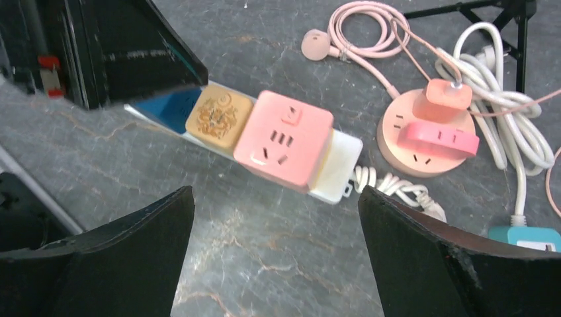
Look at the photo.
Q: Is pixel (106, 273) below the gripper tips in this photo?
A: yes
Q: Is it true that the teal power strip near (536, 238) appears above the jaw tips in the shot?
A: no
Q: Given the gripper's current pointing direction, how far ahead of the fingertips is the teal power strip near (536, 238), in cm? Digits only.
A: 3.5
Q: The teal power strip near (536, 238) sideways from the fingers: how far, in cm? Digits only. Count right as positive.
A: +25.6
